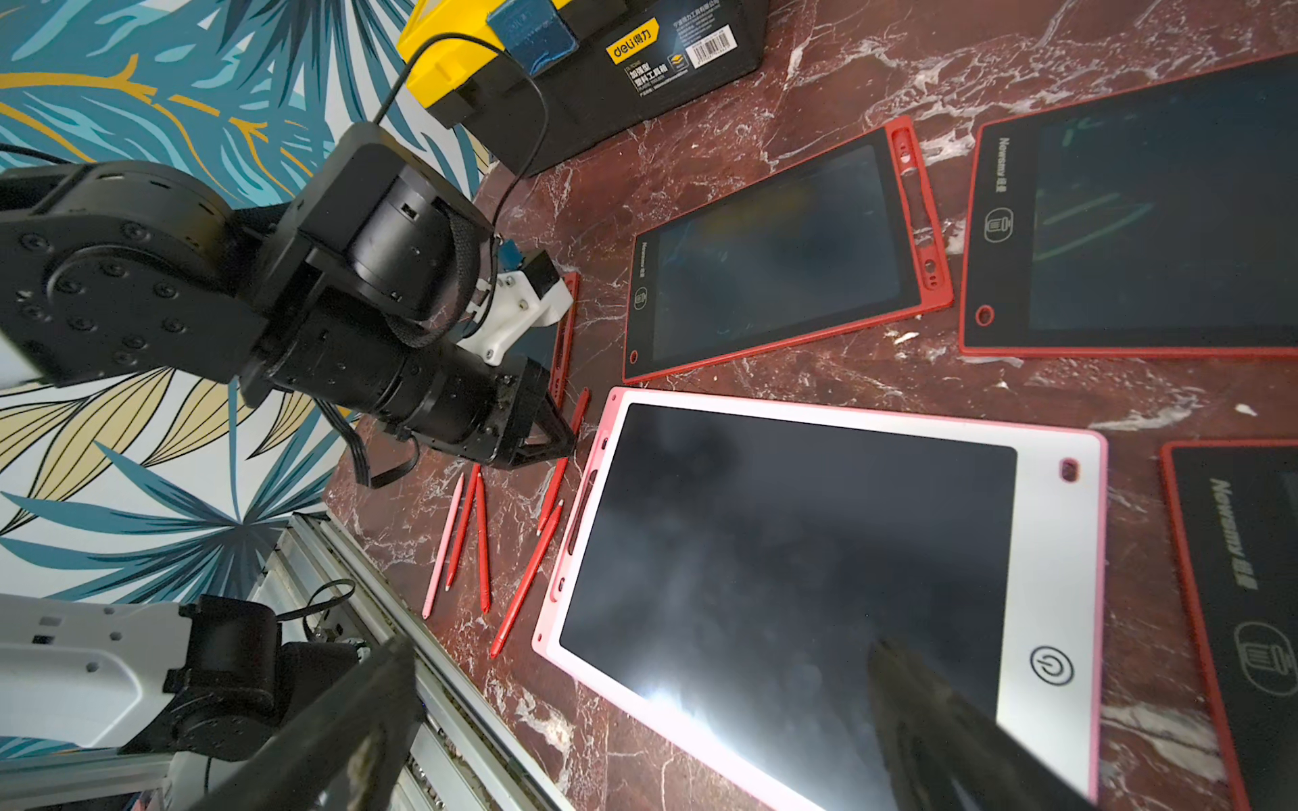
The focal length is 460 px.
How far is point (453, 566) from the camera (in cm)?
40.1
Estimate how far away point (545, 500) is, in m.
0.368
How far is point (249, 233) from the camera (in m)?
0.216
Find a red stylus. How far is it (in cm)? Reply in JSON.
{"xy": [551, 525], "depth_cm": 35.4}
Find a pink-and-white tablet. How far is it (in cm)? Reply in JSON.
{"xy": [777, 533], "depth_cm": 25.7}
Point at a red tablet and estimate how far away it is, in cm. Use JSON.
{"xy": [813, 255], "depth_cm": 31.0}
